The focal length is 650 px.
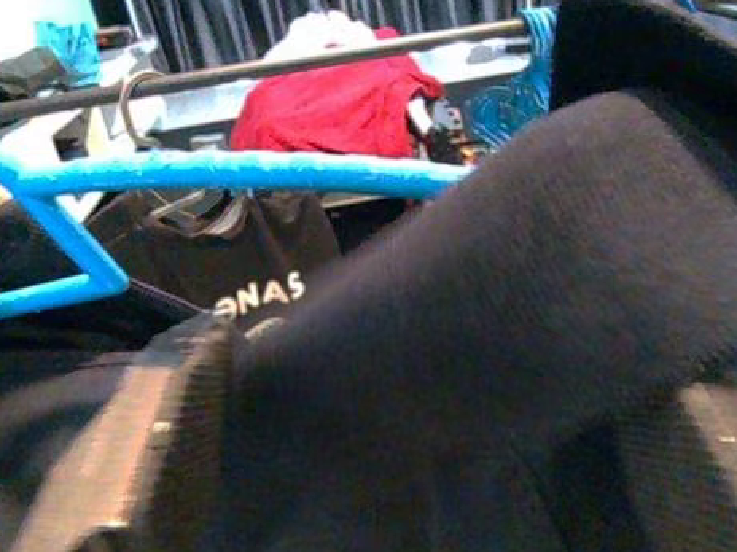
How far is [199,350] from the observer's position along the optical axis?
0.284ft

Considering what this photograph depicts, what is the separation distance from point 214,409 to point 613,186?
5.9cm

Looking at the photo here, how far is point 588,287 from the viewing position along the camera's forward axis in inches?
2.76

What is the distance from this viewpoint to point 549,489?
0.331 feet

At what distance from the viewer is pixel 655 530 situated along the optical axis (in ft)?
0.272

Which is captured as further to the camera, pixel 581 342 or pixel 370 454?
pixel 370 454

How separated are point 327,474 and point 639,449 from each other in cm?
4.4

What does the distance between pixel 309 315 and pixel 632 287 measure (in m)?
0.044

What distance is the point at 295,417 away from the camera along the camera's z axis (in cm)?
9.5

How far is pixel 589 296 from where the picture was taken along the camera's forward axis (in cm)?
7.0

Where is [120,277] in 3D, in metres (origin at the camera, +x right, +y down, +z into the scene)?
(-0.061, 0.000, 0.157)

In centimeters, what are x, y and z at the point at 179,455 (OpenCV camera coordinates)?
(-2.3, 2.2, 7.9)

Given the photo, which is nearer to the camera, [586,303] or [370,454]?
[586,303]

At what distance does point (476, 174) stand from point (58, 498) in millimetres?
60

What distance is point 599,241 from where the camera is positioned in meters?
0.070

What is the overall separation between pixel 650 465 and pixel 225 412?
5.7 cm

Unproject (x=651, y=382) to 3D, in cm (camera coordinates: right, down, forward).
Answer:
(3.1, 1.1, 7.1)

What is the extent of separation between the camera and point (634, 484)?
0.278ft

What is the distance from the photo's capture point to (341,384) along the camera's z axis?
3.50 inches

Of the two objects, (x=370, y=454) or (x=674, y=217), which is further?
(x=370, y=454)
